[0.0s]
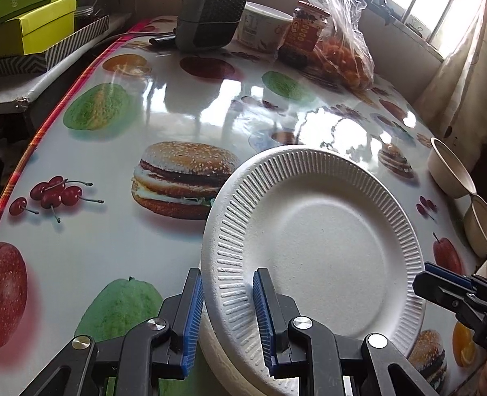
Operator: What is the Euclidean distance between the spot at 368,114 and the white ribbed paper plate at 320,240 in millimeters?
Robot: 360
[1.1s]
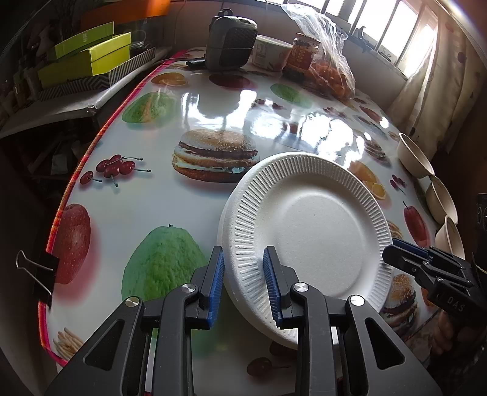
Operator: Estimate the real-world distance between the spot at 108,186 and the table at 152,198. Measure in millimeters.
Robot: 53
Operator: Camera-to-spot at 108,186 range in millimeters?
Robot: 151
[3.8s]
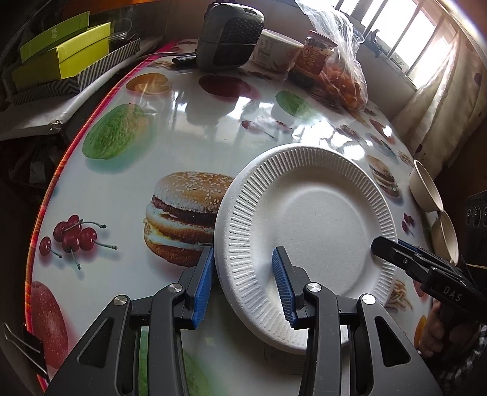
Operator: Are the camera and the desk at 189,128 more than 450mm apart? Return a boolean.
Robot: false
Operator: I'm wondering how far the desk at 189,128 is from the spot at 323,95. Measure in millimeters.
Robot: 349
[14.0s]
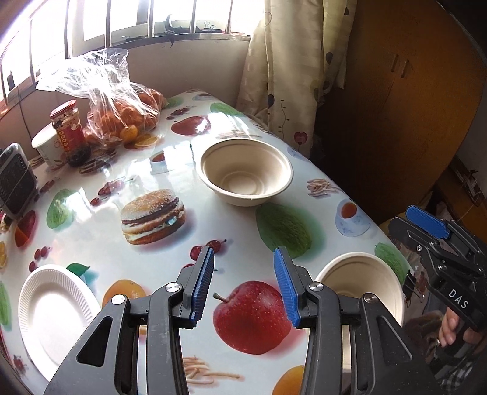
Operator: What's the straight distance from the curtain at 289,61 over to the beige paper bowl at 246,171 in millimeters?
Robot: 375
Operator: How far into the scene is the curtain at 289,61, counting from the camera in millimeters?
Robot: 394
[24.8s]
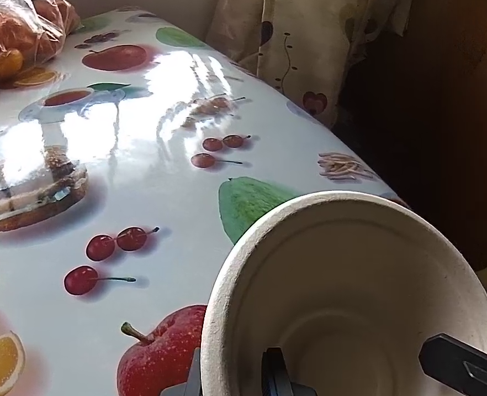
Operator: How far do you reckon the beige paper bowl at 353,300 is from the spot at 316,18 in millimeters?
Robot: 504
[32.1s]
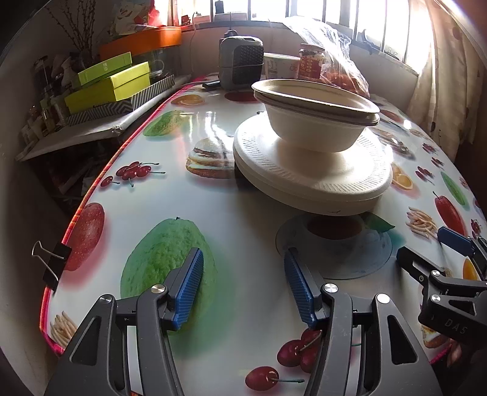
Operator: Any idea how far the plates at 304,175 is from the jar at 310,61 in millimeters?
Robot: 396
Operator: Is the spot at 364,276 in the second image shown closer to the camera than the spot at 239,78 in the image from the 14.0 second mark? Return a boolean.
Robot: true
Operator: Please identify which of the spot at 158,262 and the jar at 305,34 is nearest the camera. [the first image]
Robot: spot at 158,262
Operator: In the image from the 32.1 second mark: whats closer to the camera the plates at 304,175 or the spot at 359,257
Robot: spot at 359,257
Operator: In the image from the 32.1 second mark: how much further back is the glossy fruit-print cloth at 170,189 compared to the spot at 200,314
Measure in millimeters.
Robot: 68
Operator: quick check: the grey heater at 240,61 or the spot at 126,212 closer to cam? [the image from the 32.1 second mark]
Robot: spot at 126,212
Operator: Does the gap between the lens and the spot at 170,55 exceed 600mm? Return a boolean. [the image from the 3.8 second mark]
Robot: false
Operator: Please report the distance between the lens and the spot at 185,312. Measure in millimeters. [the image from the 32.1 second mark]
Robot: 76
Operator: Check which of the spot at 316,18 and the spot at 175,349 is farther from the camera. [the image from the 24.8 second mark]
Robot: spot at 316,18
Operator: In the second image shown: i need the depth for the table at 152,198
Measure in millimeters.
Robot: 155
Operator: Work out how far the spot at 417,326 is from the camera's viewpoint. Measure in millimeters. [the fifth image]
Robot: 135
